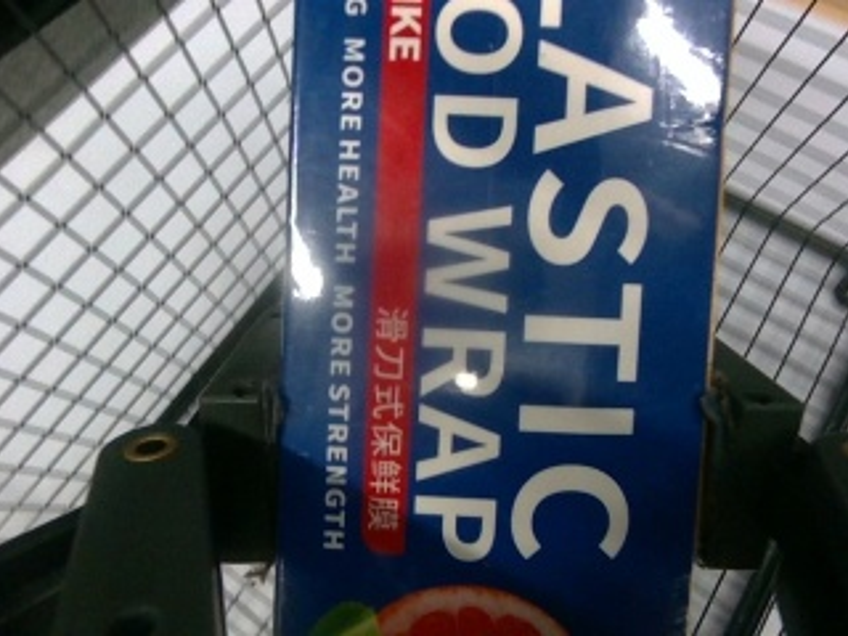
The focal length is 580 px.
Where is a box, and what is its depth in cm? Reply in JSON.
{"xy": [515, 266], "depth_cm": 6.0}
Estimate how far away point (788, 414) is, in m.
0.063
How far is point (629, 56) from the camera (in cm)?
6.0
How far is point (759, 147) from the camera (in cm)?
24.0
